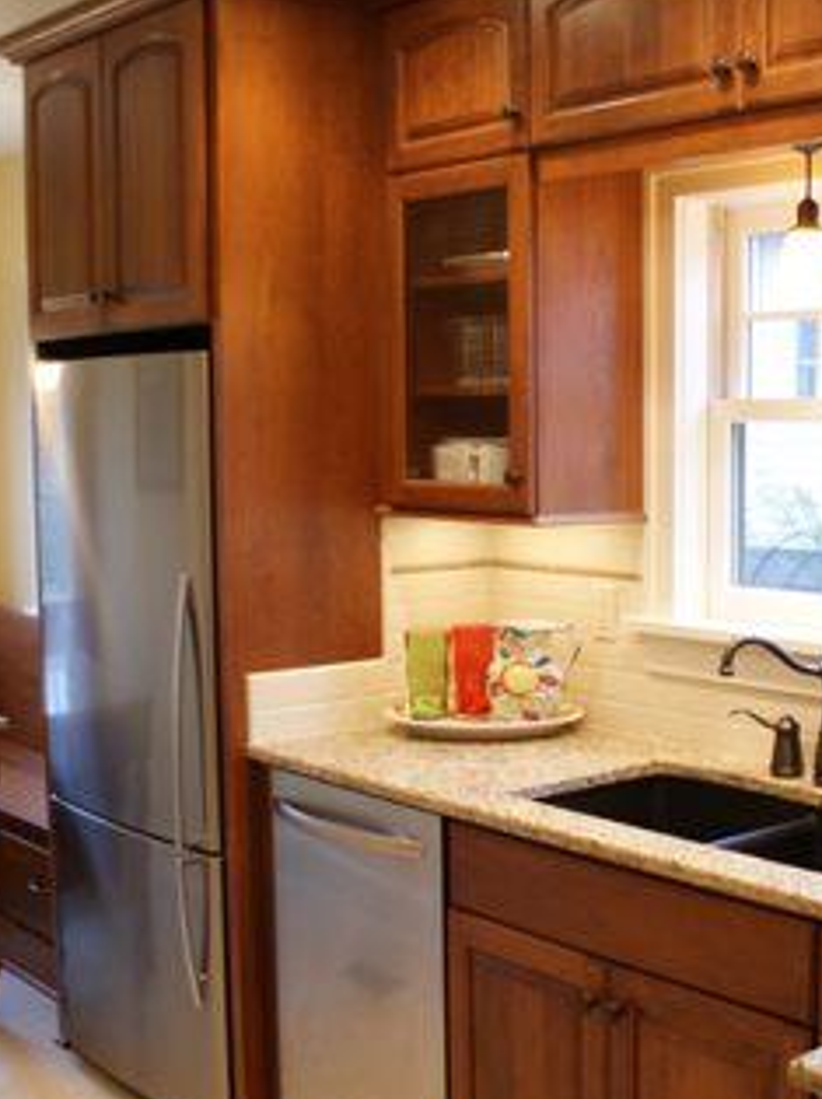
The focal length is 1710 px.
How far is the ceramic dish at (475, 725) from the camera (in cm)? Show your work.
Endpoints: (390, 725), (580, 724)
Actual size ≈ 38.4 cm
Size in pixels = √((580 − 390)² + (725 − 724)²) = 190 px
Distance = focal length × actual size / size in pixels = 1710 × 38.4 / 190 = 345.6 cm
